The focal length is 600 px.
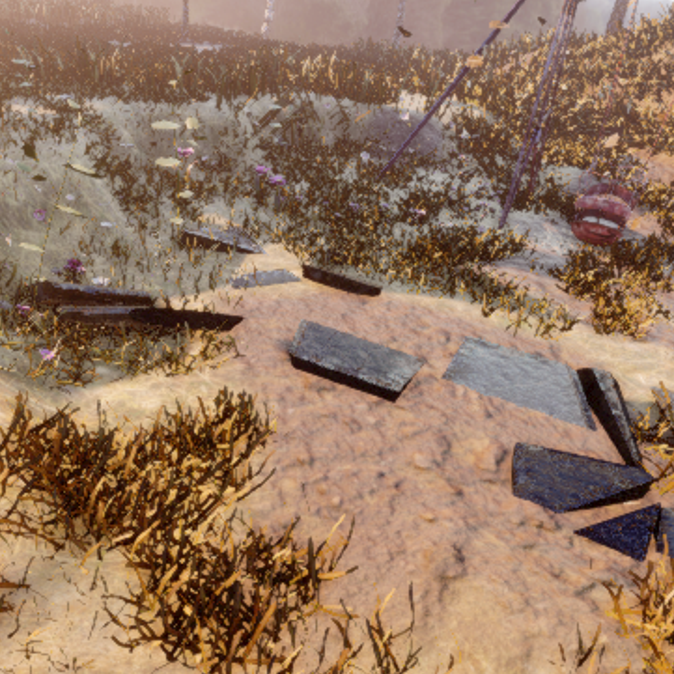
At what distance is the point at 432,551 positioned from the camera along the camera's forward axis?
429cm

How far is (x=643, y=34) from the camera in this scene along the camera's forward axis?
2402 cm

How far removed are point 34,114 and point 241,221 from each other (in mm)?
4941

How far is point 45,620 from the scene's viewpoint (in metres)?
3.40

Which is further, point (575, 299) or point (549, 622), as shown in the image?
point (575, 299)

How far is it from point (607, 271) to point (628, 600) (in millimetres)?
7585

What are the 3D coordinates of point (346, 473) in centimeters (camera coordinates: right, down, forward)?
(9, 123, 523)

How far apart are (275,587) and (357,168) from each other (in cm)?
1252

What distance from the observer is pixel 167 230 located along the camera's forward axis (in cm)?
1028

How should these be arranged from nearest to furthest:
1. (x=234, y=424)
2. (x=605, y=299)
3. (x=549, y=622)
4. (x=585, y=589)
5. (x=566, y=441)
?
(x=549, y=622) → (x=585, y=589) → (x=234, y=424) → (x=566, y=441) → (x=605, y=299)

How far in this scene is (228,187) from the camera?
42.4ft

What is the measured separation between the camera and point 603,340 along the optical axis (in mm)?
8202

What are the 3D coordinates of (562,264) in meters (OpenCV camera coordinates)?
(4.11, -1.28, 10.95)

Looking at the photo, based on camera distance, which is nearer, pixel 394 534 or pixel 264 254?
pixel 394 534

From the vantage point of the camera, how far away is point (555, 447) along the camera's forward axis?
5.89m

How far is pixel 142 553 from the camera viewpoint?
12.7 ft

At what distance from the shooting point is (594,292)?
31.0 ft

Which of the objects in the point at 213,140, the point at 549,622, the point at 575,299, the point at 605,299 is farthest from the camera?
the point at 213,140

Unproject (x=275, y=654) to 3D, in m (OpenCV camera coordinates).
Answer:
(-0.34, 1.75, 3.16)

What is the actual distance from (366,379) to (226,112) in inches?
429

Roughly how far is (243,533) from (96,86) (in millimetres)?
14180

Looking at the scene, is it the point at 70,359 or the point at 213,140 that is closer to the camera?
the point at 70,359

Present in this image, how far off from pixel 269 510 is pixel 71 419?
1.97 m
